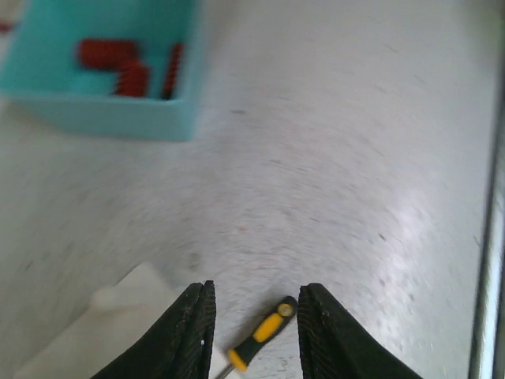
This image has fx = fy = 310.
the screwdriver at (276,320) camera range: 22.5 cm.
in-plane offset from the gripper's centerline to the screwdriver at (276,320): Right 1.2 cm, down 11.0 cm.
